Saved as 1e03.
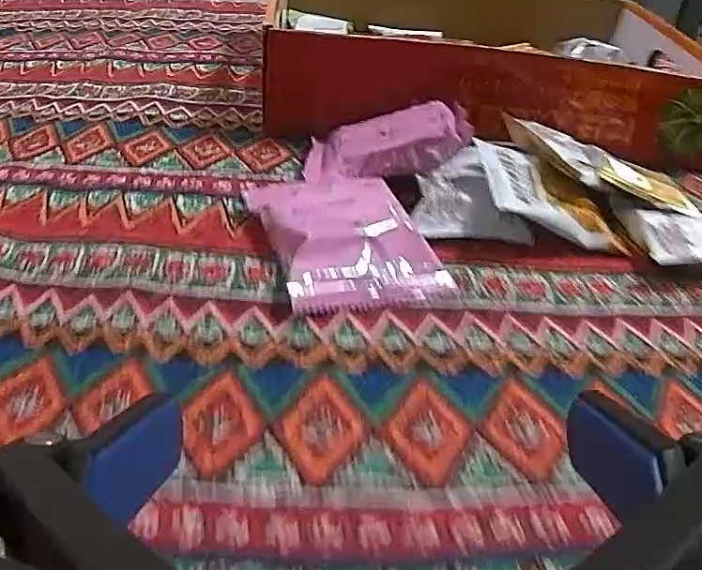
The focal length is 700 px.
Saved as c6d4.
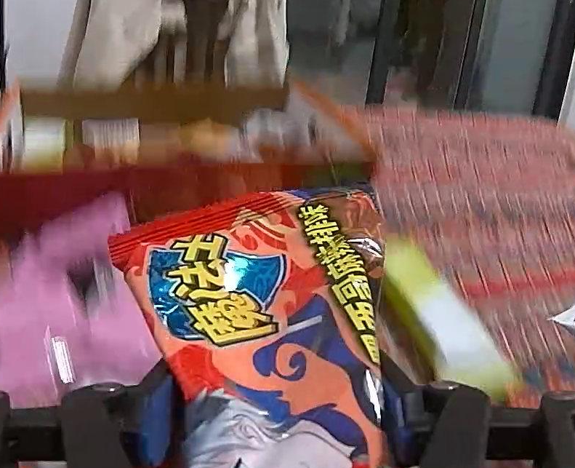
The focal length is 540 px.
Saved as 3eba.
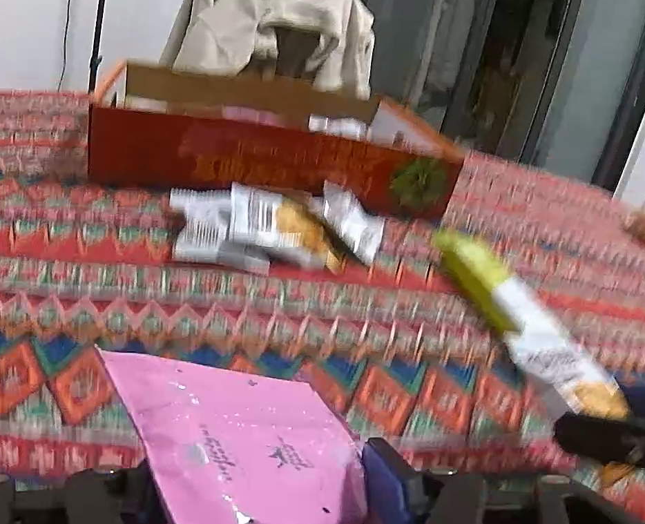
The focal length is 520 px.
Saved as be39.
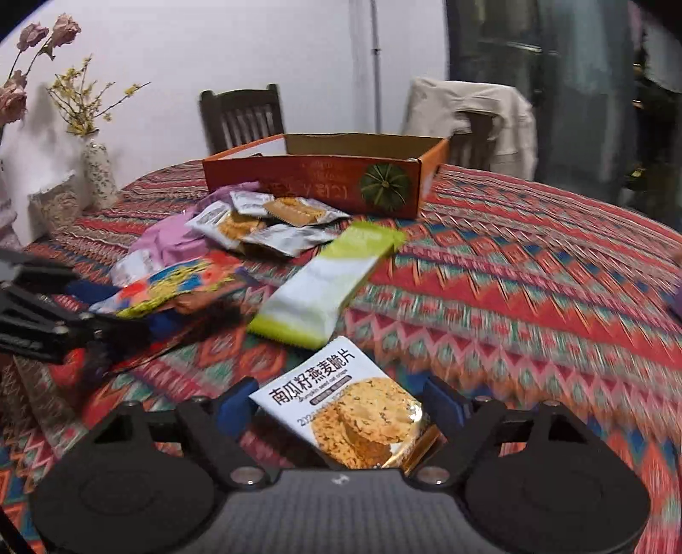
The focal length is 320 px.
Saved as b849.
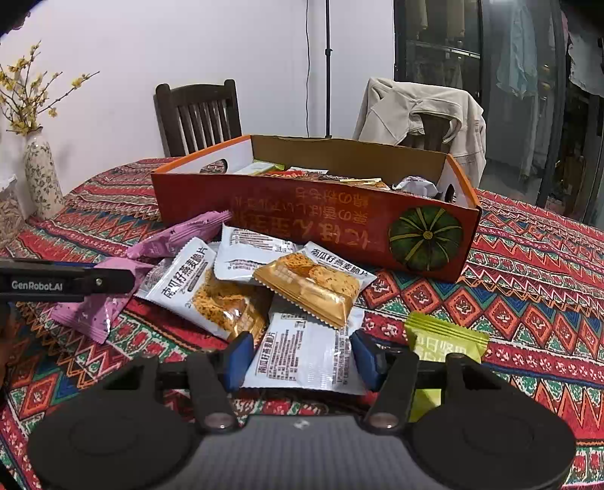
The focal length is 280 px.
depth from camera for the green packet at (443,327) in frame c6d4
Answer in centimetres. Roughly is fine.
Looks like 33 cm.
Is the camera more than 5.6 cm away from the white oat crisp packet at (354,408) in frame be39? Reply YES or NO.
YES
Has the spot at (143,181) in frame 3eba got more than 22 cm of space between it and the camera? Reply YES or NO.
YES
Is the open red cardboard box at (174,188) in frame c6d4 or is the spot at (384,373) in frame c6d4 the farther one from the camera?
The open red cardboard box at (174,188) in frame c6d4.
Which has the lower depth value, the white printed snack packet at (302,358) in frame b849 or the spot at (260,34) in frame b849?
The white printed snack packet at (302,358) in frame b849 is nearer.
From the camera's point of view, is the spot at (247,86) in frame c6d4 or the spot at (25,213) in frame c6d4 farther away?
The spot at (247,86) in frame c6d4 is the more distant one.
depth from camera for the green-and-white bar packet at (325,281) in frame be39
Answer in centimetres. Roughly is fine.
Estimated at 21 cm.
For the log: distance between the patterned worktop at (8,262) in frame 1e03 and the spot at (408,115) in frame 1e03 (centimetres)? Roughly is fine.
Around 23 cm.
